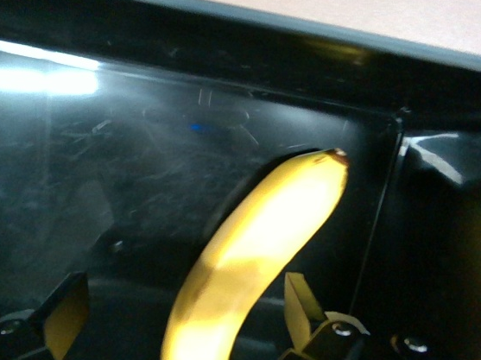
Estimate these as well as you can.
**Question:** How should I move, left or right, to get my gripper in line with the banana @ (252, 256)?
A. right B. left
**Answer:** A.

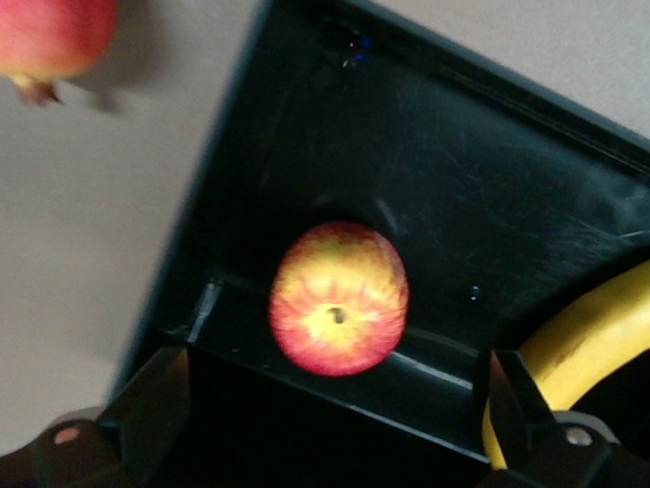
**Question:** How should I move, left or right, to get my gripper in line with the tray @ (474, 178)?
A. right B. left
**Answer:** A.

